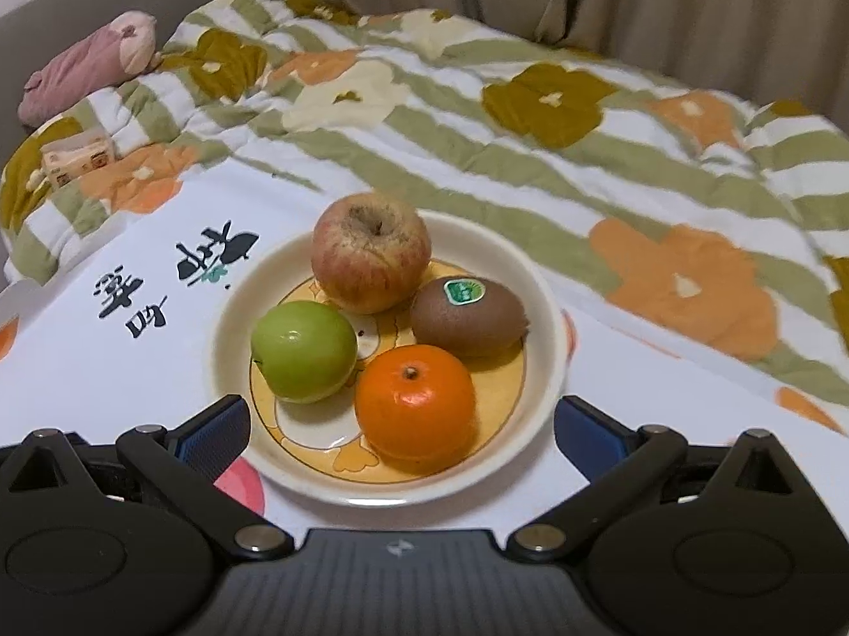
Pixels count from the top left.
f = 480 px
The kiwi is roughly 43 millimetres across.
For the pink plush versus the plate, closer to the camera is the plate.
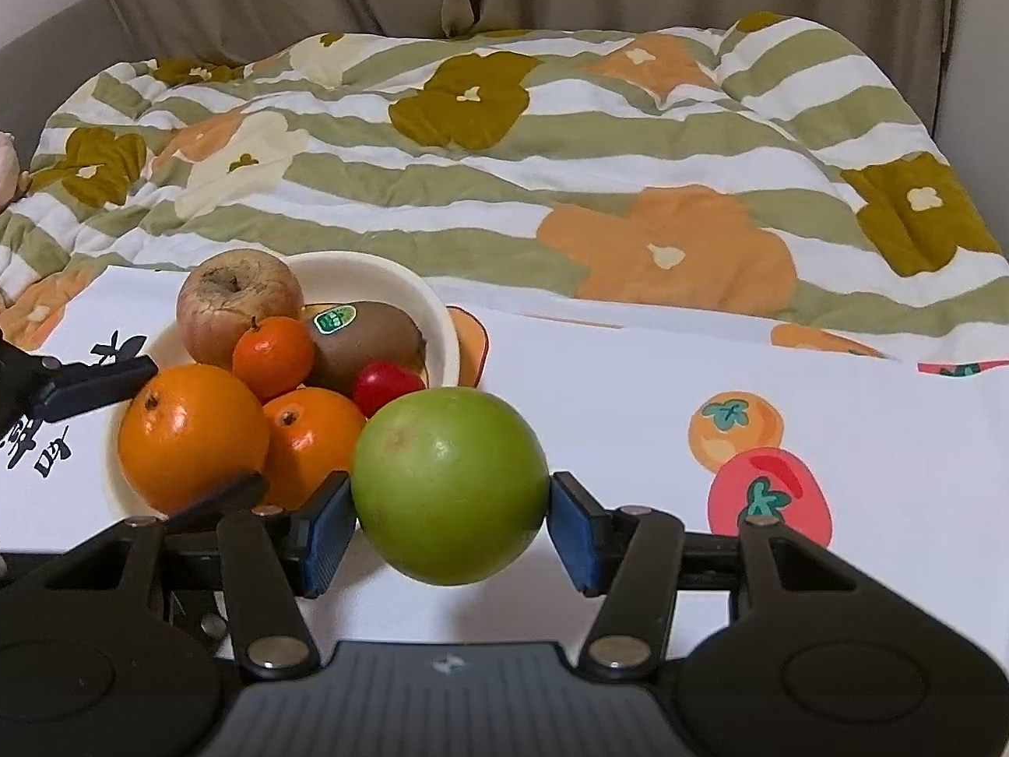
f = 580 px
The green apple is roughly 45 millimetres across.
